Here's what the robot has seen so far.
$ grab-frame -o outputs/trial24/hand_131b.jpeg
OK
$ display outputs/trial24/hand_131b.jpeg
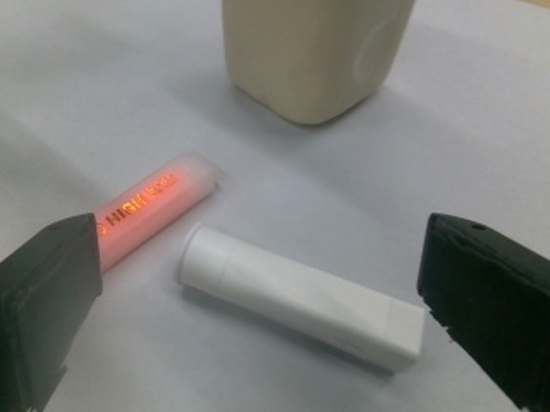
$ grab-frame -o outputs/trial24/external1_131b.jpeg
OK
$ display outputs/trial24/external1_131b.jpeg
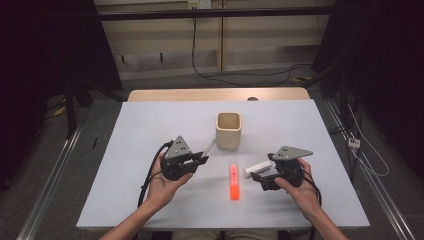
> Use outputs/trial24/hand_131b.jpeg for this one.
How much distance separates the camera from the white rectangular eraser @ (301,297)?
It's roughly 0.131m from the lens.
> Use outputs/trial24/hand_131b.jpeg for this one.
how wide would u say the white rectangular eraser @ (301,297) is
Probably around 0.023m.
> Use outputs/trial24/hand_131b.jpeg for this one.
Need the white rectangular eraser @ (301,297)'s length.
Approximately 0.086m.
